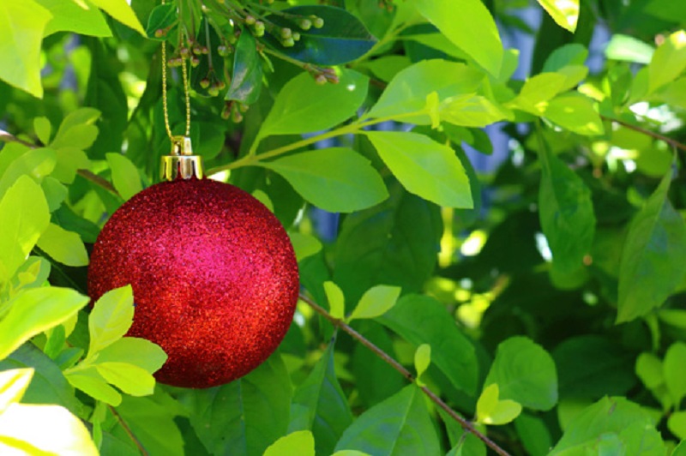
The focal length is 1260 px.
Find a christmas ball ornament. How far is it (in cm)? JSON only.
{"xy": [200, 276], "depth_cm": 34.5}
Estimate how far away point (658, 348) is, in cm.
57.2
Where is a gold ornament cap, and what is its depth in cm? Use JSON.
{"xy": [181, 161], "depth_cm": 37.3}
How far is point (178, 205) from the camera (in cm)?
35.2
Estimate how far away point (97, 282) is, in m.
0.358
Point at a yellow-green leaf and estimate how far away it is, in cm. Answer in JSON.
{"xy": [111, 318], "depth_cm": 32.4}
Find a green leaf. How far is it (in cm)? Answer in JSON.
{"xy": [564, 213], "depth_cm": 47.1}
